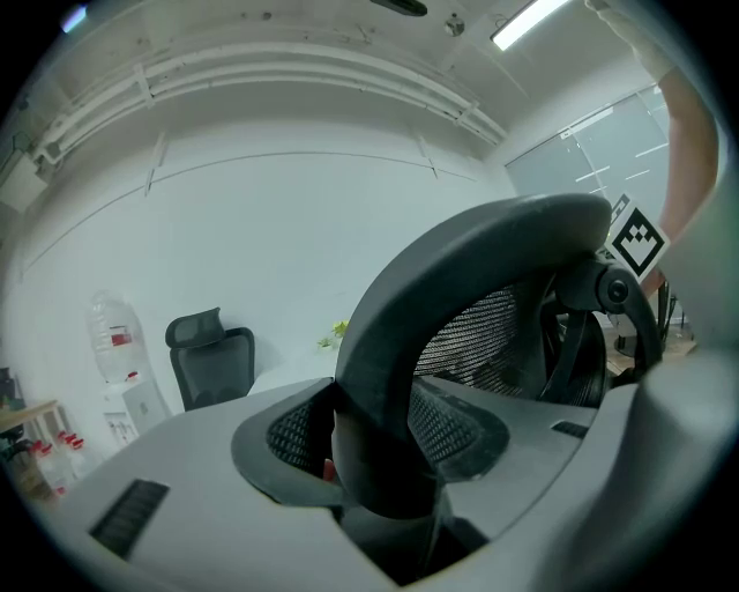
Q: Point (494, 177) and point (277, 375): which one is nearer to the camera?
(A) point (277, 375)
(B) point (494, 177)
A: (A)
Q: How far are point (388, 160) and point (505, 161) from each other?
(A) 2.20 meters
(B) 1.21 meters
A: (A)
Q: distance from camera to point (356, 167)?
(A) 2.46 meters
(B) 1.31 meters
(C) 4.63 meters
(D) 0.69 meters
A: (B)
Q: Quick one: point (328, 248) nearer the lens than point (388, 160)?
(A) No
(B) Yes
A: (B)
